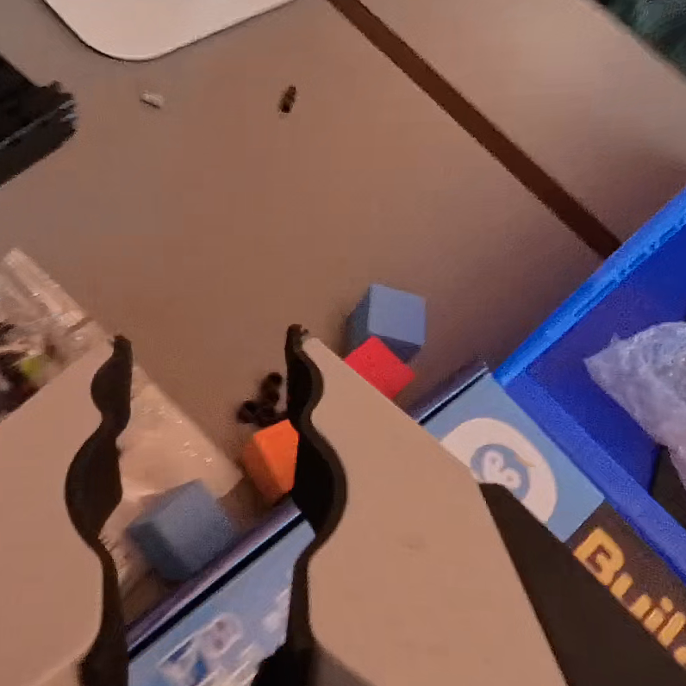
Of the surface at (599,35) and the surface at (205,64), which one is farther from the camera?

the surface at (599,35)

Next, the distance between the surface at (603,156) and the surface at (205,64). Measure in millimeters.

238 mm

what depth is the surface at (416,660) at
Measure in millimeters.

70 mm

